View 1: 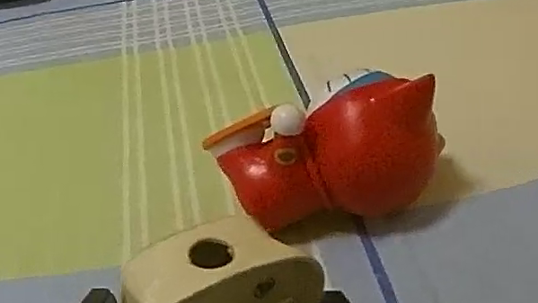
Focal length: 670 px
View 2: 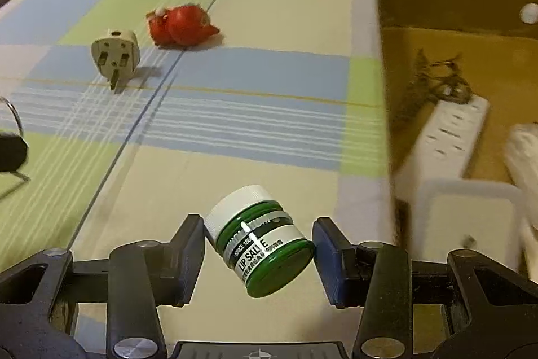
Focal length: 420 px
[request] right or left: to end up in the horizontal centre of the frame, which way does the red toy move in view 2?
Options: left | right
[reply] right
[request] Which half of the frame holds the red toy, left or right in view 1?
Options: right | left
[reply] right
